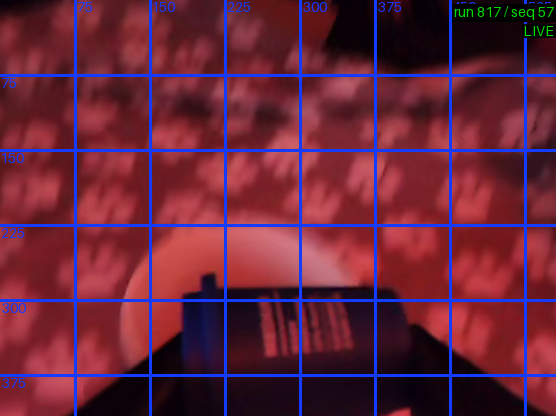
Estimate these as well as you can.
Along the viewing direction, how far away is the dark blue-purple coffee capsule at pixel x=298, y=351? roughly 11.1 centimeters
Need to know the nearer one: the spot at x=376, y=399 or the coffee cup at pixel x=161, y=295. the spot at x=376, y=399
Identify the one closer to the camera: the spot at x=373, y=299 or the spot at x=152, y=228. the spot at x=373, y=299
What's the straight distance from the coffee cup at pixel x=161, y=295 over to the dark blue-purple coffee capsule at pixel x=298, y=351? roughly 13.9 centimeters
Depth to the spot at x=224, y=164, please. roughly 38.9 centimeters
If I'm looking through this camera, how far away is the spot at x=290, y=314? roughly 11.5 centimeters
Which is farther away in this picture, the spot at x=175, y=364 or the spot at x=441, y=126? the spot at x=441, y=126
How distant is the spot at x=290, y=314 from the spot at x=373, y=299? roughly 1.8 centimeters
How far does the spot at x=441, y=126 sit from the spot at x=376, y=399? roughly 31.2 centimeters
